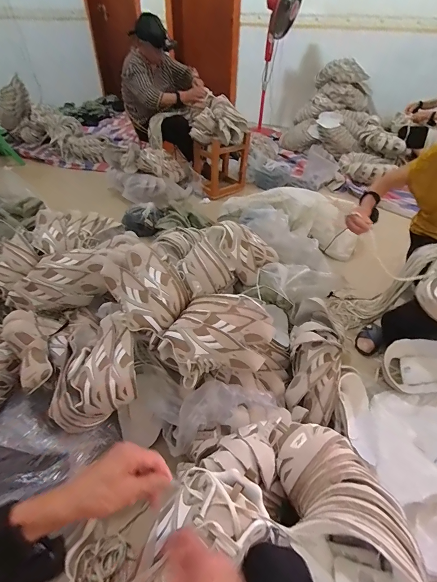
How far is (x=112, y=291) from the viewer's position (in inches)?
33.34

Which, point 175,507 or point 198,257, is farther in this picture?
point 198,257

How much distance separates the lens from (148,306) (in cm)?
78.2

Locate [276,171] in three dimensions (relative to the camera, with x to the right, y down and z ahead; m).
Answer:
(0.468, -0.963, 2.385)

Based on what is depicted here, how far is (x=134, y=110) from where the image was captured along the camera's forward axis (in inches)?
92.32

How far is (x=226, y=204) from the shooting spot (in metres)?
1.89

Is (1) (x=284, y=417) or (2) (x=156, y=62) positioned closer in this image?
(1) (x=284, y=417)

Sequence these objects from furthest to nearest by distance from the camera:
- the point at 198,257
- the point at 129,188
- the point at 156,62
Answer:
the point at 156,62 > the point at 129,188 > the point at 198,257

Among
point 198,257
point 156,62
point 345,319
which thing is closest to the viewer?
point 198,257

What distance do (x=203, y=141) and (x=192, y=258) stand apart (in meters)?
1.45

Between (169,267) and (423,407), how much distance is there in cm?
91.2

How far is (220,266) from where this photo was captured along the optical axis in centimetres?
103.9

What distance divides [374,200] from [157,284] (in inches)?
29.04

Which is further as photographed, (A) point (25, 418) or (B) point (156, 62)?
(B) point (156, 62)

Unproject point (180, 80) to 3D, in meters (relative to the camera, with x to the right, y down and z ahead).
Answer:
(-0.314, -1.725, 2.421)

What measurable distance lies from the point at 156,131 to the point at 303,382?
2063 millimetres

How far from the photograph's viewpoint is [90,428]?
74.8 centimetres

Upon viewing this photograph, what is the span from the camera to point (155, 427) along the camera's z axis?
867 mm

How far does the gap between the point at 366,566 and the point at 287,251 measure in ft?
3.53

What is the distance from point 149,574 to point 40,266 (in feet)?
2.94

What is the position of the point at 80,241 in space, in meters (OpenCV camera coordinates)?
(-0.545, -0.195, 1.173)

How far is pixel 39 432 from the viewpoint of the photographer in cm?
74.0

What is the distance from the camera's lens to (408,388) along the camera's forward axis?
3.276ft
